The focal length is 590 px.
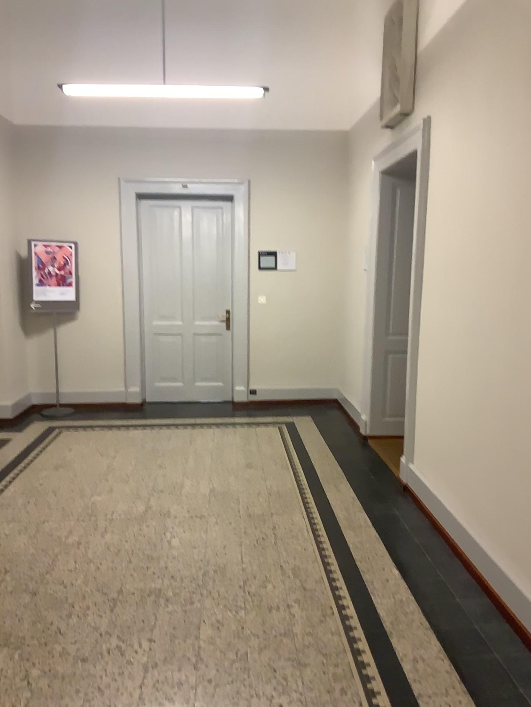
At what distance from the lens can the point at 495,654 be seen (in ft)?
7.77

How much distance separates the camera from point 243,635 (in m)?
2.47

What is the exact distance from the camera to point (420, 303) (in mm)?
3760

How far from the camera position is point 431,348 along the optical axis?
12.2 ft

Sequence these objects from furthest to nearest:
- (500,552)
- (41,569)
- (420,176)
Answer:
(420,176) > (41,569) > (500,552)

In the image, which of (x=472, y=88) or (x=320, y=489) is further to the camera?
(x=320, y=489)

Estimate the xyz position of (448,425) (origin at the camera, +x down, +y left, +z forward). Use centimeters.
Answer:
(46, -107, 342)

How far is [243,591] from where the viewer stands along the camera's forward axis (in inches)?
111

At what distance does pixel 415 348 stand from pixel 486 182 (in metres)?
1.24

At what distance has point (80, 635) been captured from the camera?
2471mm

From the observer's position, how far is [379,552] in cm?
319

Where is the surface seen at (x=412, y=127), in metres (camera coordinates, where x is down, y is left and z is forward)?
(-1.49, -1.01, 4.01)

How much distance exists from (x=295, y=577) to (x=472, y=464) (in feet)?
3.54

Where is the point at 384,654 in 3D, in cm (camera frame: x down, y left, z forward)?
(124, -48, 236)

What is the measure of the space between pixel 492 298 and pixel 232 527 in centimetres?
195

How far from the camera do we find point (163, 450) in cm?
494

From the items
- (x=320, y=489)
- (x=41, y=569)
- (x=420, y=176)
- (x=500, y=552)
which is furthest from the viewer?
(x=320, y=489)

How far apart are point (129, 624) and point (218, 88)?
382 cm

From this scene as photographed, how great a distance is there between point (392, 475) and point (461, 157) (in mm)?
2336

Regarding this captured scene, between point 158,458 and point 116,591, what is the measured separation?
1930mm

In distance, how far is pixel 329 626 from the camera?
100 inches
